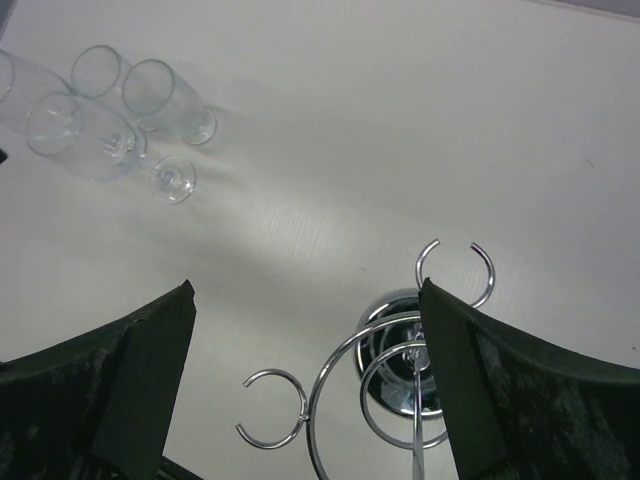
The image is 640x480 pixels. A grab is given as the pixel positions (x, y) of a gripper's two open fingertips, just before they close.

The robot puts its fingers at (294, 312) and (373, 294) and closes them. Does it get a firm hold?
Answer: No

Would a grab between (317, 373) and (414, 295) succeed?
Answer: Yes

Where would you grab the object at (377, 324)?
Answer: [[352, 314], [377, 350]]

